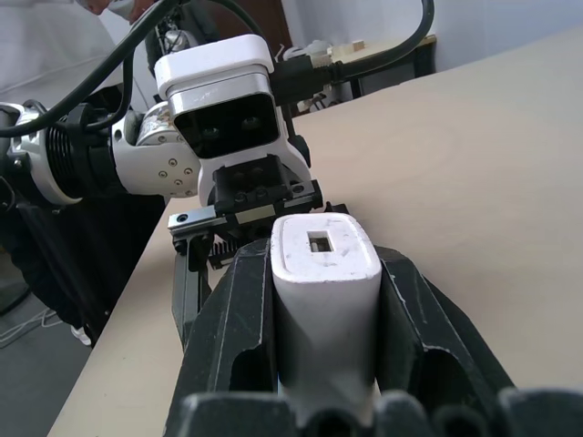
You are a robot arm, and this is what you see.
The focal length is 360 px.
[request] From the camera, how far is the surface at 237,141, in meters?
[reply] approx. 0.157m
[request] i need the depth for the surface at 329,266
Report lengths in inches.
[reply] approx. 2.8in
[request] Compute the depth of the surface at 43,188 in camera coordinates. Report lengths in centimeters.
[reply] approx. 23.8cm
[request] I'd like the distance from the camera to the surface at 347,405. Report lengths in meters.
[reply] approx. 0.078m
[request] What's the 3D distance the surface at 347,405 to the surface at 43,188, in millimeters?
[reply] approx. 245mm
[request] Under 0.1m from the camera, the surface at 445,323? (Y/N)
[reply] Y
